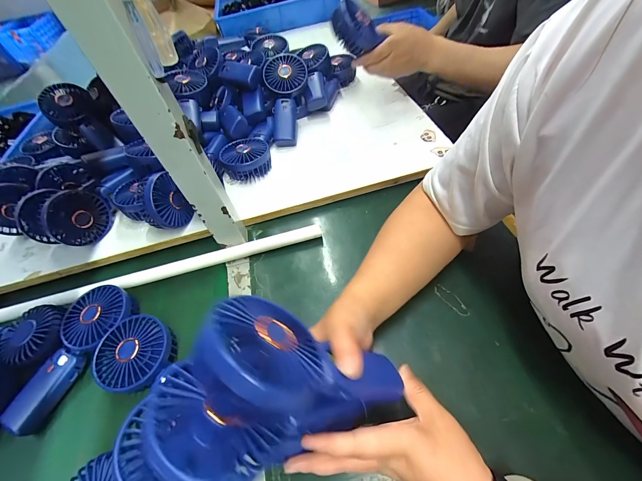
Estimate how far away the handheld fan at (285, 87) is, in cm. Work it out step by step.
Opposite edges: (284, 53), (284, 146)
Actual size ≈ 19.0 cm
Apparent size = 146 - 53 = 93 px
Focal length ≈ 290 px
Distance from the camera = focal length × actual size / apparent size = 290 × 19.0 / 93 = 59.2 cm
